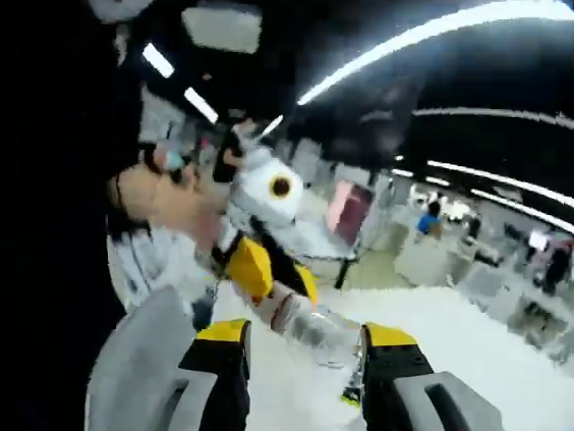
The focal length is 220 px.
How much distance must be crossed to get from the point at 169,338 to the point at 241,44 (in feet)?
10.208

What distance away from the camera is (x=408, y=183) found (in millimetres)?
4959

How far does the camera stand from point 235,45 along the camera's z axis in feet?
7.082

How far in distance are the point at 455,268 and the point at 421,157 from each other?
3.883 metres

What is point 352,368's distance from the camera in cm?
38.1

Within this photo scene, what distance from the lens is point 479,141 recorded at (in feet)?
8.270

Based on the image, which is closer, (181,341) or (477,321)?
(181,341)

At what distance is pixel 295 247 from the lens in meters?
0.727

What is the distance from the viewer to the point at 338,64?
254.0cm

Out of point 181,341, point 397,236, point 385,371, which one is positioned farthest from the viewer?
point 397,236

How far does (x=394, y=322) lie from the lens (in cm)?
57.6

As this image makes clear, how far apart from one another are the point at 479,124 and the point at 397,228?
7.853 ft

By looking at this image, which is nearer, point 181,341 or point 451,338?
point 181,341

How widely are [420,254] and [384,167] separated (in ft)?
8.304

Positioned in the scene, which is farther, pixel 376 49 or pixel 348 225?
pixel 376 49

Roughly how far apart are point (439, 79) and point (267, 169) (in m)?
3.087

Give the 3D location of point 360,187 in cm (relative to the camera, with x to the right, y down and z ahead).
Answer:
(28.1, -10.7, 78.7)

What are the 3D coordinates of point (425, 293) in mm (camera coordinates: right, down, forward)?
(643, 366, 804)

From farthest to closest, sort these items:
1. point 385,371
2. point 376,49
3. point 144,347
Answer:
1. point 376,49
2. point 144,347
3. point 385,371

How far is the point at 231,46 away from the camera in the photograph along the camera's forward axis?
7.211 ft

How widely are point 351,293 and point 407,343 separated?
717 millimetres

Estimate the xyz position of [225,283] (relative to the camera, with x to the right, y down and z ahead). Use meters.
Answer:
(-0.195, 0.209, 0.628)

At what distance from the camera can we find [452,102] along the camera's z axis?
2145 mm
